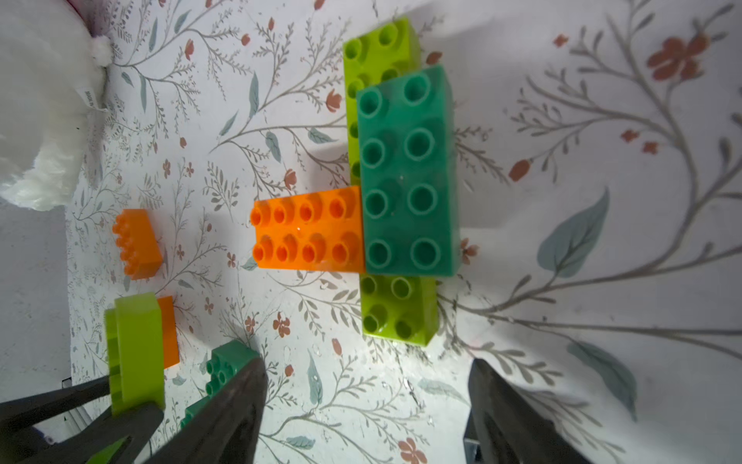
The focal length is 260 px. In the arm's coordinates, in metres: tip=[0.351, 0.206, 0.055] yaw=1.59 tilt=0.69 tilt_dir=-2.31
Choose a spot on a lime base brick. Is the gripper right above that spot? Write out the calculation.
Lime base brick: at (398, 300)
Going straight down, the gripper lands at: (413, 334)
Gap right in the image: about 0.002 m
Gap up in the image: about 0.021 m
Image right, in the arm's axes = (cos(yaw), sin(yaw)) = (cos(1.59), sin(1.59)) = (-0.019, 1.000)
Image up, in the arm's axes = (-sin(yaw), cos(yaw)) = (-1.000, -0.019)
Move = gap right * image right + gap up * image up = 0.002 * (-0.019, 1.000) + 0.021 * (-1.000, -0.019) = (-0.021, 0.002) m
New position = tip + move = (0.351, 0.206) + (-0.021, 0.002) = (0.330, 0.208) m
Length of the move = sqrt((-0.021)^2 + 0.002^2) = 0.021 m
Lined up (within 0.02 m)? 0.021 >= 0.02, so no
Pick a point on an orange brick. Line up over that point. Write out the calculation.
Orange brick: at (132, 227)
Going straight down, the gripper lands at: (413, 334)
Gap right in the image: about -0.300 m
Gap up in the image: about 0.048 m
Image right, in the arm's axes = (cos(yaw), sin(yaw)) = (cos(1.59), sin(1.59)) = (-0.019, 1.000)
Image up, in the arm's axes = (-sin(yaw), cos(yaw)) = (-1.000, -0.019)
Move = gap right * image right + gap up * image up = -0.300 * (-0.019, 1.000) + 0.048 * (-1.000, -0.019) = (-0.042, -0.301) m
New position = tip + move = (0.351, 0.206) + (-0.042, -0.301) = (0.309, -0.095) m
Length of the move = sqrt((-0.042)^2 + (-0.301)^2) = 0.304 m
Lined up before the move (within 0.02 m)? 0.304 >= 0.02, so no
